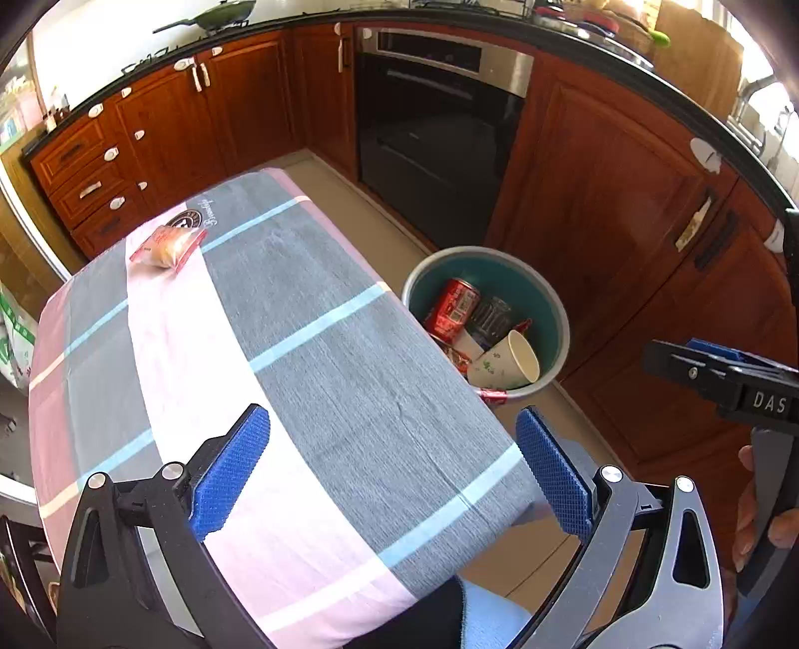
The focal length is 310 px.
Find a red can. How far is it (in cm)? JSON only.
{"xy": [459, 298], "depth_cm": 43.8}
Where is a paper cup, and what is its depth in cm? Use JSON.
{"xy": [509, 366], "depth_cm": 34.9}
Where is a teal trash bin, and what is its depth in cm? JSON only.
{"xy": [498, 273], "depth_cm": 45.1}
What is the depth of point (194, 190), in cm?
110.6
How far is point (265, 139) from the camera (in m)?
1.147
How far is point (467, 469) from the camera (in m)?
0.226
